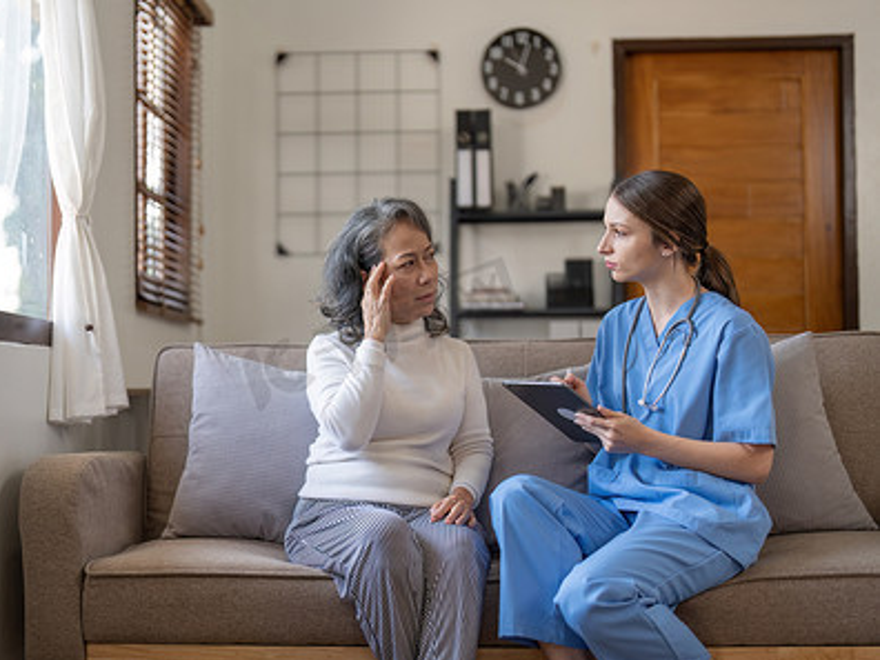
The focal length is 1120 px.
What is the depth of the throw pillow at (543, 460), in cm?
232.6
